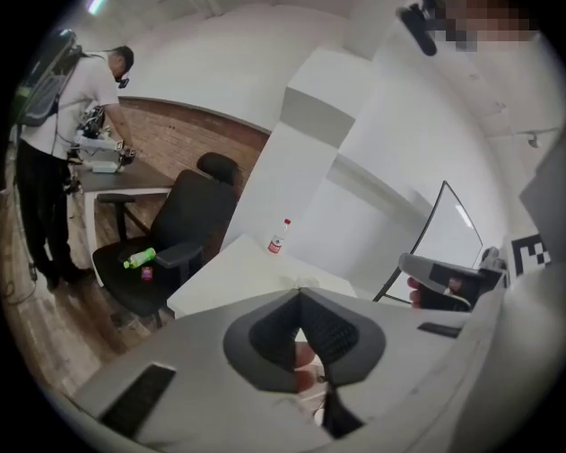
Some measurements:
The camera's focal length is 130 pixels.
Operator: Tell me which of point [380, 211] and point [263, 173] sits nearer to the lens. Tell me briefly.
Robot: Going with point [263, 173].
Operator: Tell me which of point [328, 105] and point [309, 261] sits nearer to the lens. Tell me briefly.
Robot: Going with point [328, 105].
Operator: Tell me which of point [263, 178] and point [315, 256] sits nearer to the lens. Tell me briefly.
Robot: Going with point [263, 178].
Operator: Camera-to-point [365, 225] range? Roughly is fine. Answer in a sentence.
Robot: Point [365, 225] sits about 941 mm away.
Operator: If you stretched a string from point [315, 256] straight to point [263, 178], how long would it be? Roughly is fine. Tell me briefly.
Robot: Roughly 695 mm in a straight line.
